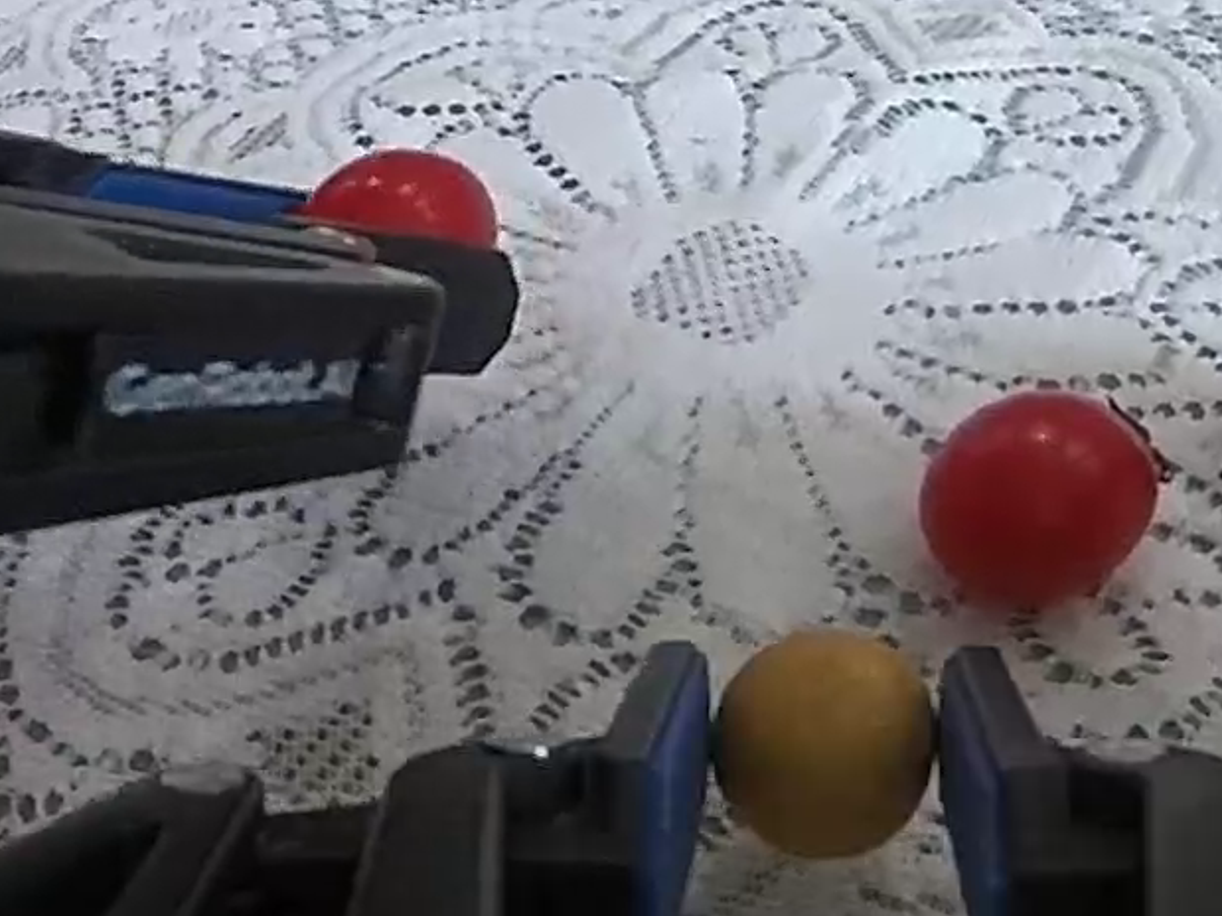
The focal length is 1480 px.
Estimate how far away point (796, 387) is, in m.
0.244
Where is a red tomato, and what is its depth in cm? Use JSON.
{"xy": [1041, 484], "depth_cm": 20.0}
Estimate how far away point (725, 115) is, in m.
0.305
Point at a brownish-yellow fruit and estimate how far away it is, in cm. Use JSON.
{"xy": [822, 725], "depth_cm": 13.8}
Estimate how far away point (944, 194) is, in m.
0.289
